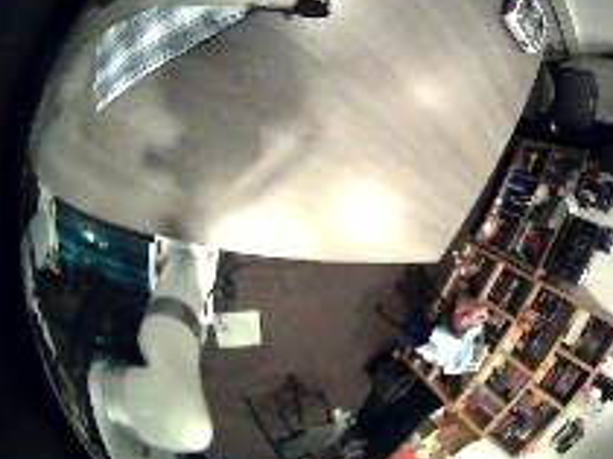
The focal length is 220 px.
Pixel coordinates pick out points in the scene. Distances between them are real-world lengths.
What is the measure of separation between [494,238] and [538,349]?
1.117m

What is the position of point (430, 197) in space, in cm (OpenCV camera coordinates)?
(26.2, -7.2, 42.0)

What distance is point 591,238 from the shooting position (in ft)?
2.040

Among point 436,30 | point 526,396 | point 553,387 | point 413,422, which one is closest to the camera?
point 436,30

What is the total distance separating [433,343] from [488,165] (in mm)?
1106

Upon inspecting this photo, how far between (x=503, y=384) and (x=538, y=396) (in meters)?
0.343

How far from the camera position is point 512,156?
4.495 ft

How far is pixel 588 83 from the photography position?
0.357 m

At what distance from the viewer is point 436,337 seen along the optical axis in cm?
103.9

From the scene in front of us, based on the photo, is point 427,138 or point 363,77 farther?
point 427,138

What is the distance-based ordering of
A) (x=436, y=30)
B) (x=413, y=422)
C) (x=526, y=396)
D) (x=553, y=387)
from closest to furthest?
(x=436, y=30) → (x=553, y=387) → (x=526, y=396) → (x=413, y=422)

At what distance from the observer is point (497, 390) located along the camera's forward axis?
1.107 metres

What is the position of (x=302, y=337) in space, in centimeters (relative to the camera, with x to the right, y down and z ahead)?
(-7.8, 76.2, 156.1)

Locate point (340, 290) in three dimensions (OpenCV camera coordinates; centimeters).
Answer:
(21.0, 41.8, 149.4)

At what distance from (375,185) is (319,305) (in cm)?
125.9

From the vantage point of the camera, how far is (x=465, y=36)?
10.83 inches

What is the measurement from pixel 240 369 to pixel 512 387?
7.103 feet

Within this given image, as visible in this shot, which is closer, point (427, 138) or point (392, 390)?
point (427, 138)

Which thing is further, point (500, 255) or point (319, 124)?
point (500, 255)

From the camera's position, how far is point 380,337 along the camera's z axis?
5.975 feet

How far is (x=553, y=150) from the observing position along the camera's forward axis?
0.939 metres

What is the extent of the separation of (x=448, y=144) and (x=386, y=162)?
6.36 inches

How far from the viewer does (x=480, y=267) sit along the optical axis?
150.5 cm
